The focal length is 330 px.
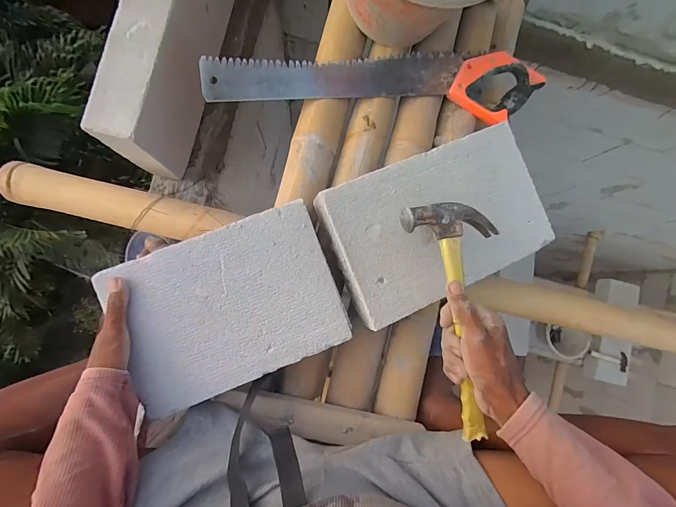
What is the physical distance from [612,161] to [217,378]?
1681mm

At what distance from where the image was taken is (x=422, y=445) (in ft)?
1.378

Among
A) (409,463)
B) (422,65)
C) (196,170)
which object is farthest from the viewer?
(196,170)

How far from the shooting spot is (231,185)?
0.714 meters

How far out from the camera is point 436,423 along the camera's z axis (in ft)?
1.709

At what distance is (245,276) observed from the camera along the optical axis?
0.426 metres

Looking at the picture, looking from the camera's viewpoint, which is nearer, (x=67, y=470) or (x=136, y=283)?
(x=67, y=470)

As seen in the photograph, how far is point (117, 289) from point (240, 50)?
59.4 cm

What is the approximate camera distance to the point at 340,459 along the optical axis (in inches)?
15.46

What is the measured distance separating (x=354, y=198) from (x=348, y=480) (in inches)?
13.13

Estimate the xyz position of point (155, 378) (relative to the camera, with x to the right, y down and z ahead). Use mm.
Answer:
(-228, 157, 414)

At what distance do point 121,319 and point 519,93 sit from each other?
68.5 cm

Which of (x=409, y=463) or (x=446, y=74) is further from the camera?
(x=446, y=74)

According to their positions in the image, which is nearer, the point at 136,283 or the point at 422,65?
the point at 136,283

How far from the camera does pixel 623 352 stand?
1.744m

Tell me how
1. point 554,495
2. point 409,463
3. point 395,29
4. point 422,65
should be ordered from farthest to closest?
point 422,65 → point 395,29 → point 409,463 → point 554,495

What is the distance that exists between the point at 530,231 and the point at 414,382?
292mm

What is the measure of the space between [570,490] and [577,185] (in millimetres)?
1718

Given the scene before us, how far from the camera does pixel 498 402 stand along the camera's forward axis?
1.101ft

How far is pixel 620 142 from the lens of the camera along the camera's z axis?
1.166m

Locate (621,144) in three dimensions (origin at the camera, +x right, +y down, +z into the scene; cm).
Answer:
(101.2, -38.8, 117.9)

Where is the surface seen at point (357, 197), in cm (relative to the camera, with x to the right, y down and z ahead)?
(2.5, -7.4, 44.1)

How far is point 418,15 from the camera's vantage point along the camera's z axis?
1.476 ft
